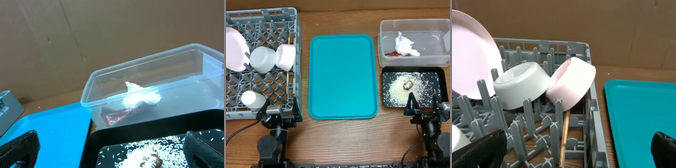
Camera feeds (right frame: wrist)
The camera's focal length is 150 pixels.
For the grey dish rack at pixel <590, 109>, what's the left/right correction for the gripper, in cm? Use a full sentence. Lining my fingers up with the grey dish rack at pixel <590, 109> takes a sideways move of 1.7 centimetres to the right.
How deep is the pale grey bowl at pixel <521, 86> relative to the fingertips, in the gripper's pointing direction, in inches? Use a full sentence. Counting only the direction the gripper points, the pale grey bowl at pixel <521, 86> is ahead of the jaw tips by 6.5 inches.
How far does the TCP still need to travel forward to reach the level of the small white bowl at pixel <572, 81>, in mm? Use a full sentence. Along the tool axis, the small white bowl at pixel <572, 81> sits beyond the tool tip by 169 millimetres.
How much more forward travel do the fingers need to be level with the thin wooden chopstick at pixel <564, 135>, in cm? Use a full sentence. The remaining forward travel before the fingers are even with the thin wooden chopstick at pixel <564, 135> is 12.3 centimetres.
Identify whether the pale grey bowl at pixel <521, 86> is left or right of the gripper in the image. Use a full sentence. From the hand's current position, the pale grey bowl at pixel <521, 86> is to the left.
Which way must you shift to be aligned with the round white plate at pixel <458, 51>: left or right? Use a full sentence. The lateral correction needed for the round white plate at pixel <458, 51> is to the left.
